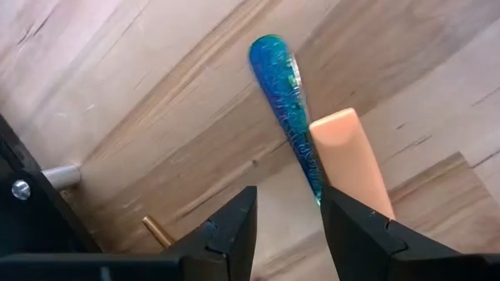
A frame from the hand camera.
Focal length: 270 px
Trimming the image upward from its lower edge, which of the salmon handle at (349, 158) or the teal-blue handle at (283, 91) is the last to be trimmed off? the teal-blue handle
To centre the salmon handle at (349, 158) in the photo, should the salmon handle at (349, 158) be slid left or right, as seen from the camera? left
